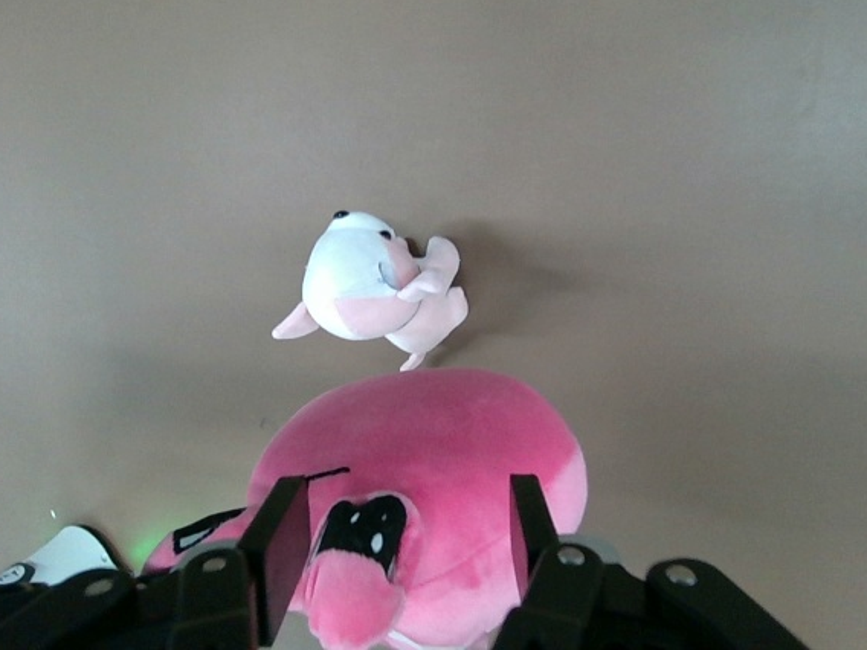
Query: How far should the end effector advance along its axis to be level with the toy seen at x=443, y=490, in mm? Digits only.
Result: 36
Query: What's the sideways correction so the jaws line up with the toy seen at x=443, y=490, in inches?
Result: 0.4 to the right
